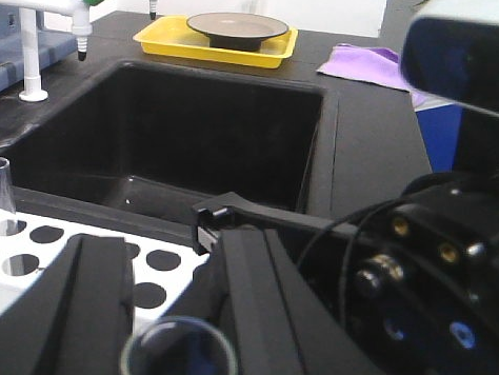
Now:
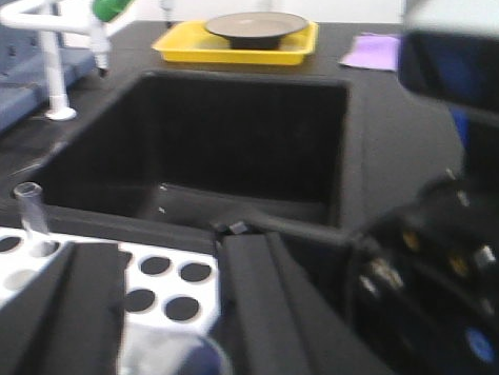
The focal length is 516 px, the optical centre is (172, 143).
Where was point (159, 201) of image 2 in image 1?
[126, 192]
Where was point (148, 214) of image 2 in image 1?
[115, 204]
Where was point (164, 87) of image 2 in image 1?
[142, 79]
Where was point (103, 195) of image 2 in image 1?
[71, 182]
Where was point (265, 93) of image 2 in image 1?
[242, 93]
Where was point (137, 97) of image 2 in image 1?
[113, 86]
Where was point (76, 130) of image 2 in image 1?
[48, 113]
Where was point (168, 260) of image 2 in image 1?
[136, 247]
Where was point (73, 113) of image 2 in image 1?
[46, 96]
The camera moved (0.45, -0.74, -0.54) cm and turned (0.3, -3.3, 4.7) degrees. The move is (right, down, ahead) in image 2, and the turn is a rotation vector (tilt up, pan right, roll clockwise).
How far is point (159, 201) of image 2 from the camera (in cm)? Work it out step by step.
Match in image 1: (126, 192)
Lens distortion: small
With the camera's turn undone = (126, 192) rotated by (-0.3, 3.3, -4.7) degrees = (160, 197)
Parallax in y = 197 - 201 = -4 px, too small to triangulate
Depth by eye ~ 102.3 cm
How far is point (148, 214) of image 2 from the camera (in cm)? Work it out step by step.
Match in image 1: (115, 204)
Lens distortion: small
With the camera's turn undone = (115, 204) rotated by (-0.3, 3.3, -4.7) degrees = (150, 210)
Parallax in y = 210 - 214 = -4 px, too small to triangulate
Depth by eye ~ 98.1 cm
